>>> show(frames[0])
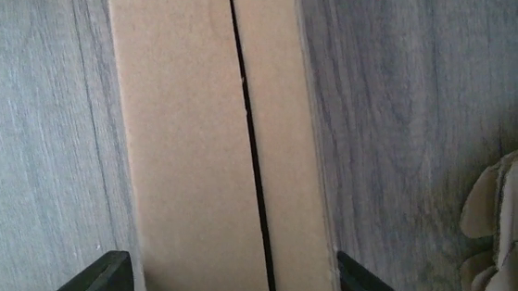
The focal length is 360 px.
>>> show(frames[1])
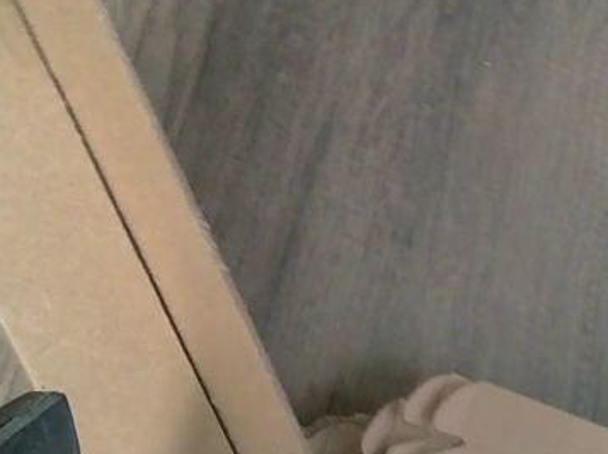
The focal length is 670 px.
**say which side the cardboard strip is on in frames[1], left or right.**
Left.

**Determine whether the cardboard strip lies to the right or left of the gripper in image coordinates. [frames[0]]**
Left.

